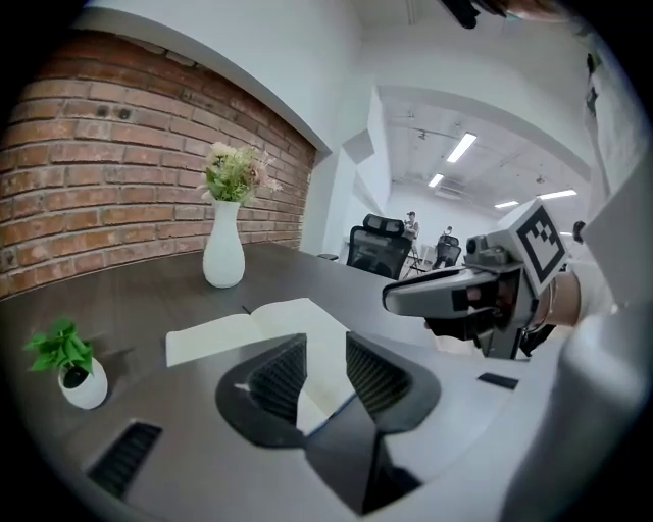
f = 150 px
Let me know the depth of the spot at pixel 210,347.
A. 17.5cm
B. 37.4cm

A. 17.5cm

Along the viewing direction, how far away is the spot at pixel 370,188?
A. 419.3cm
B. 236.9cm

B. 236.9cm

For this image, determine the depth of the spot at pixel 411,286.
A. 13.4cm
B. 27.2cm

A. 13.4cm

